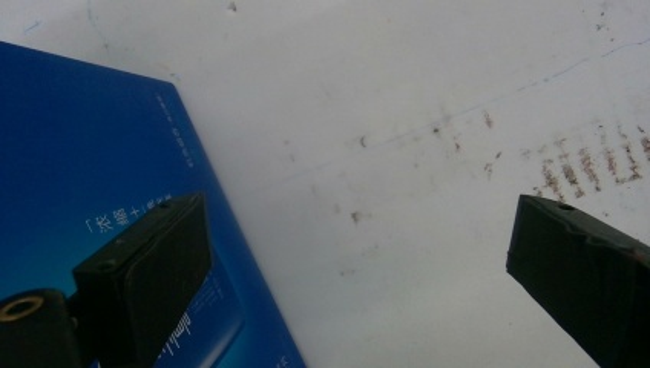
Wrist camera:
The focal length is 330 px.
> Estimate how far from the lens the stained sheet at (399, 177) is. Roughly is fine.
0.22 m
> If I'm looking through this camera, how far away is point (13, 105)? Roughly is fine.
0.12 m
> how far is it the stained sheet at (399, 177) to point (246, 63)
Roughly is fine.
0.13 m
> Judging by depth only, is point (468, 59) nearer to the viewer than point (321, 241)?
Yes
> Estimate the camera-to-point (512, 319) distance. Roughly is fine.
0.23 m
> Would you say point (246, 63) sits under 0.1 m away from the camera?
No
